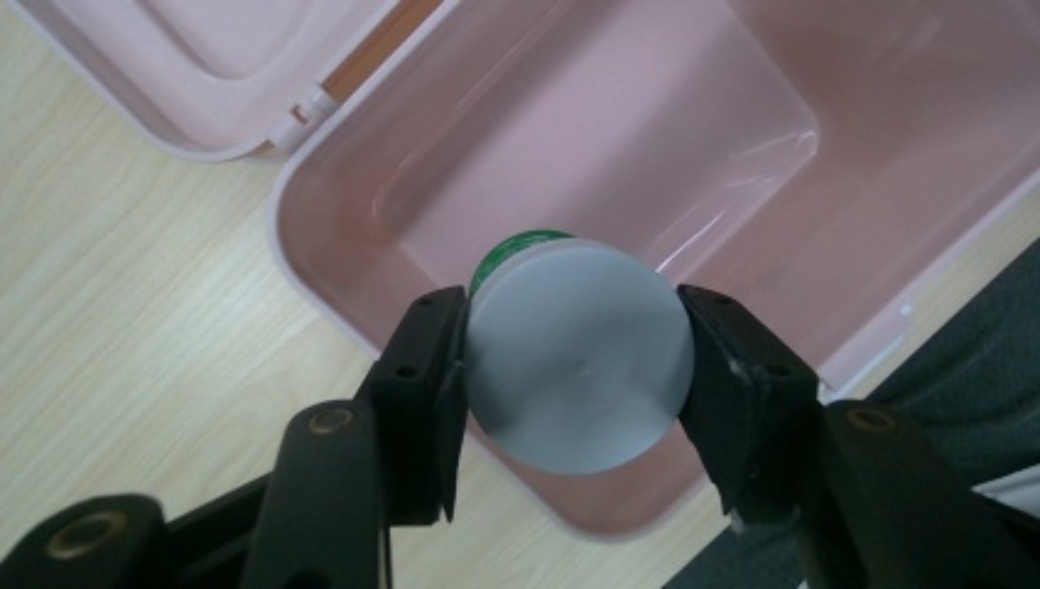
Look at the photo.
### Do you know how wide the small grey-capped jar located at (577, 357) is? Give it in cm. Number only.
3.9

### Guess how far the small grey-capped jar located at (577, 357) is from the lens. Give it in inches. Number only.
3.6

